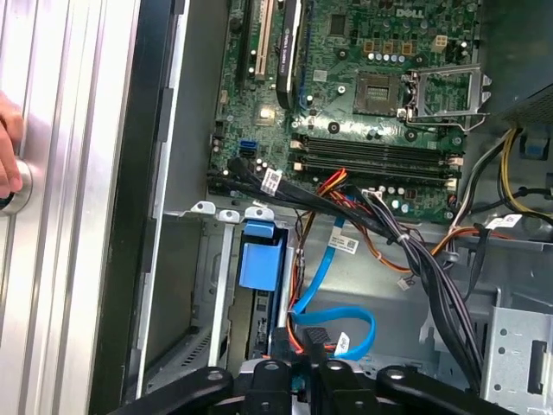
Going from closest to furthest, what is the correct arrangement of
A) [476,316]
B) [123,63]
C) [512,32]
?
[512,32], [476,316], [123,63]

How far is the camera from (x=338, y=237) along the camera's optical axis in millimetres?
296

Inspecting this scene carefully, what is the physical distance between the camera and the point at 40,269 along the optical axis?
1.269ft

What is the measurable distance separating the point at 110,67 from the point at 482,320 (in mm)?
468

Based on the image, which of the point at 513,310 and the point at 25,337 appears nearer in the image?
the point at 513,310

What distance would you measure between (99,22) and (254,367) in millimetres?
427

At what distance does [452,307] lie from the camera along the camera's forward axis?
0.790 ft

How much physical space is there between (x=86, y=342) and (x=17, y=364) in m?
0.086

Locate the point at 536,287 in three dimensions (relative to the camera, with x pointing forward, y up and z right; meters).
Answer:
(0.203, -0.046, 0.157)

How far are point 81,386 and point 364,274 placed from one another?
335mm

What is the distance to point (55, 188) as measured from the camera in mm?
387

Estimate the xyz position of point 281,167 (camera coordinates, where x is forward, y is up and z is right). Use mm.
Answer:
(342, 44, 7)

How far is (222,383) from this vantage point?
0.101 meters

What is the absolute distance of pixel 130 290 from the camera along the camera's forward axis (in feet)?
0.630

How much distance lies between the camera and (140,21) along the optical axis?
19.4 centimetres

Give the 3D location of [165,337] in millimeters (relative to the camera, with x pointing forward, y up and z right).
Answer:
(271, -100, -87)

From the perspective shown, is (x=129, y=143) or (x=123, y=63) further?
(x=123, y=63)

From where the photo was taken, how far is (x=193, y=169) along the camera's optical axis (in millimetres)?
295

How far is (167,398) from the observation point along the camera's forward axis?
0.093 metres

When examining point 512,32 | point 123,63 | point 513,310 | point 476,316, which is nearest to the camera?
point 513,310

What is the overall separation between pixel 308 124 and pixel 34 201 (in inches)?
12.64

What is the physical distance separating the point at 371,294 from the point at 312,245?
0.077m

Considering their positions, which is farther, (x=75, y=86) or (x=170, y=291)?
(x=75, y=86)
